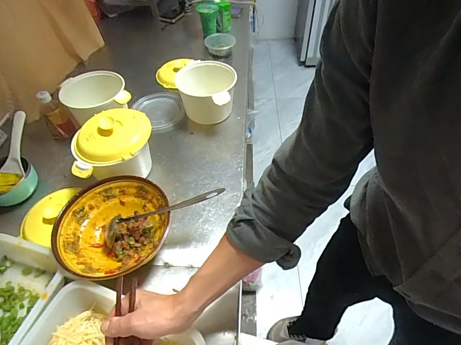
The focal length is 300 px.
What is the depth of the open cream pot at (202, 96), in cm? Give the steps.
Opposite edges: (205, 60), (205, 124)
Actual span across the line of sight ≈ 18.6 cm
Span in pixels = 124 − 60 = 64 px
Distance = focal length × actual span ÷ span in pixels = 300 × 18.6 ÷ 64 = 87.2 cm
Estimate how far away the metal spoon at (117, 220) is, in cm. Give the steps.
Opposite edges: (106, 246), (223, 188)
Actual span across the line of sight ≈ 26.1 cm
Span in pixels = √((223 − 106)² + (246 − 188)²) = 131 px
Distance = focal length × actual span ÷ span in pixels = 300 × 26.1 ÷ 131 = 59.8 cm
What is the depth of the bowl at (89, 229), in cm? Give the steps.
Opposite edges: (52, 226), (169, 226)
Actual span across the line of sight ≈ 24.3 cm
Span in pixels = 169 − 52 = 117 px
Distance = focal length × actual span ÷ span in pixels = 300 × 24.3 ÷ 117 = 62.3 cm
